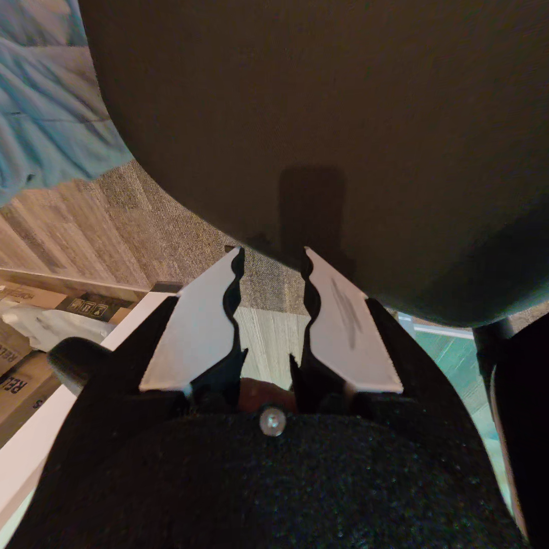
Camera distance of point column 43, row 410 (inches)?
30.5

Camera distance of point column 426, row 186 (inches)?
5.2

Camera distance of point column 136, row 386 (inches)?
2.4

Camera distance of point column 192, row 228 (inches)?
35.8

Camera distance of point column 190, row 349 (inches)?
2.8

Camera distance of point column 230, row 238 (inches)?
34.9

